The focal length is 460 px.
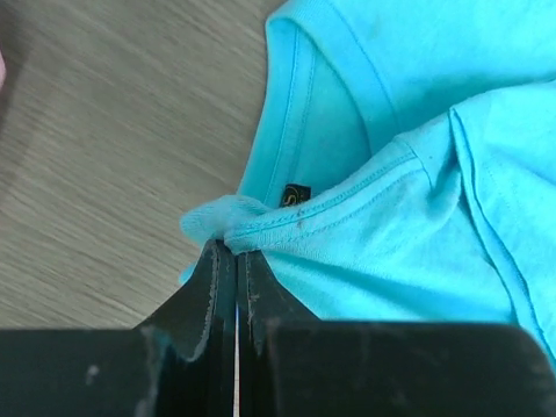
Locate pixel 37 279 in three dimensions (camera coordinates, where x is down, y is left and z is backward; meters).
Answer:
(0.035, 0.119, -0.217)

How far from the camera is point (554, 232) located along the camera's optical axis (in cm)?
24.7

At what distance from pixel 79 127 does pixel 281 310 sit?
160 millimetres

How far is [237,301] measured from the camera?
0.10m

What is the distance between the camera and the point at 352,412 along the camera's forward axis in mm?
31

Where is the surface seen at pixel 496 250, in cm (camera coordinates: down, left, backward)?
(2.1, -11.0, -23.9)

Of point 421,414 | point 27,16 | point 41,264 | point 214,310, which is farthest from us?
point 41,264

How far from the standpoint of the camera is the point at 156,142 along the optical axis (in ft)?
0.70

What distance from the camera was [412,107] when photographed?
22.7 centimetres

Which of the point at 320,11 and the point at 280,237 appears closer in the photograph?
the point at 280,237

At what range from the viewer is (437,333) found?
35 mm

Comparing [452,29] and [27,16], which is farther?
[452,29]

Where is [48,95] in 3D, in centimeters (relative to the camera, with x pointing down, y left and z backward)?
(-5.1, 10.5, -19.9)

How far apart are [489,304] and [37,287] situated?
227mm

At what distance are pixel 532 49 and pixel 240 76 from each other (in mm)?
146

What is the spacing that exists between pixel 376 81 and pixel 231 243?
0.409ft

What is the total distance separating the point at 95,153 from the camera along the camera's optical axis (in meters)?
0.21

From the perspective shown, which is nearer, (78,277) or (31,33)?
(31,33)

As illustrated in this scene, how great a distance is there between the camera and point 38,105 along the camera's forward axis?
0.653 feet

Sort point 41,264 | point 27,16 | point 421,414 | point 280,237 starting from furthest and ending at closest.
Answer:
point 41,264 → point 27,16 → point 280,237 → point 421,414

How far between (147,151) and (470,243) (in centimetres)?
16.6

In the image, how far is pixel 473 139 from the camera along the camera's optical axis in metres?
0.22

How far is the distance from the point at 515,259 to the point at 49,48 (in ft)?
0.81
